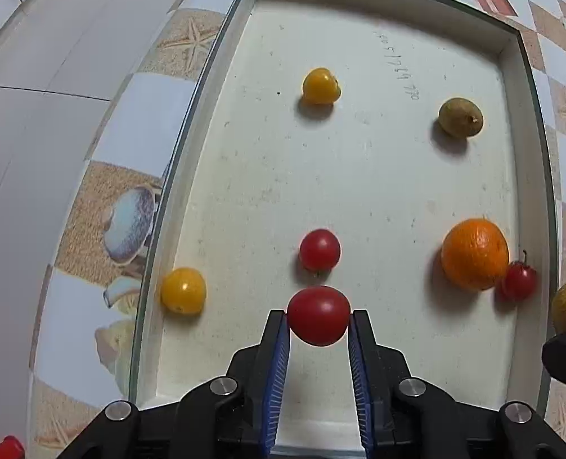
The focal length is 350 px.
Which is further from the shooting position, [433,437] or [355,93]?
[355,93]

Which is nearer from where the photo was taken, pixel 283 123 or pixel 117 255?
pixel 117 255

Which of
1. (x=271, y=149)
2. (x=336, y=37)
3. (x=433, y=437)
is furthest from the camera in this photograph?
(x=336, y=37)

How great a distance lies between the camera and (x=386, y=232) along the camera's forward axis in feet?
0.604

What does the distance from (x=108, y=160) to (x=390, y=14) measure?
0.229m

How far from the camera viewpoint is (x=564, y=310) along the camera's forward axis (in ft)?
0.293

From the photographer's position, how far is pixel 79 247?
17.3 cm

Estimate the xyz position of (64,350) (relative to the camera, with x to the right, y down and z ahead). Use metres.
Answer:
(-0.126, 0.067, 0.160)

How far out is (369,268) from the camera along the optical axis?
0.179 metres

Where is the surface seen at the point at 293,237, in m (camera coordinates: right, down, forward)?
(0.005, 0.004, 0.181)

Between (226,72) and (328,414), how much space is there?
8.23 inches

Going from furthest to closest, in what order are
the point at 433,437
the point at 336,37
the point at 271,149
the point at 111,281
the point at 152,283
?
the point at 336,37 > the point at 271,149 > the point at 111,281 > the point at 152,283 > the point at 433,437

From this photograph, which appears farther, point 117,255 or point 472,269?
point 117,255

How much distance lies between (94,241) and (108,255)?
1.3 centimetres

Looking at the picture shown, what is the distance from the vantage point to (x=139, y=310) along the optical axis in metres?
0.138

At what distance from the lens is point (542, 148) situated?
6.89 inches

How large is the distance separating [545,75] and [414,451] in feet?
1.109

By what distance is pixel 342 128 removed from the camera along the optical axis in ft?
0.649

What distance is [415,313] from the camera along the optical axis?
17.5 centimetres

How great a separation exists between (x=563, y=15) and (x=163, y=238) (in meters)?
0.504

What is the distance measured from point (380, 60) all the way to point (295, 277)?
6.19 inches

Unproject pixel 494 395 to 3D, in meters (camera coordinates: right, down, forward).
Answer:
(0.127, 0.104, 0.166)

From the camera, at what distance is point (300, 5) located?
22.3cm
